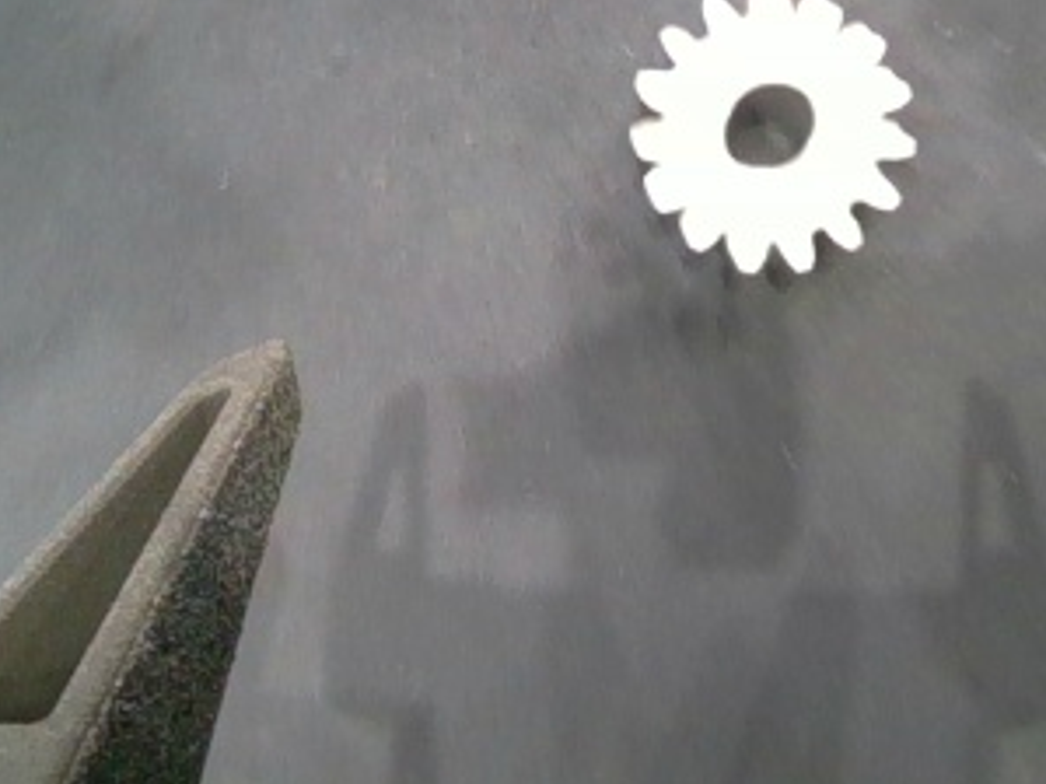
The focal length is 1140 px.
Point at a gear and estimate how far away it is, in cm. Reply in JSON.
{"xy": [771, 134], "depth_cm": 17.9}
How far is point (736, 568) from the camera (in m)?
0.202
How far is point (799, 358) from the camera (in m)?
0.198
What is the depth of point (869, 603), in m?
0.201
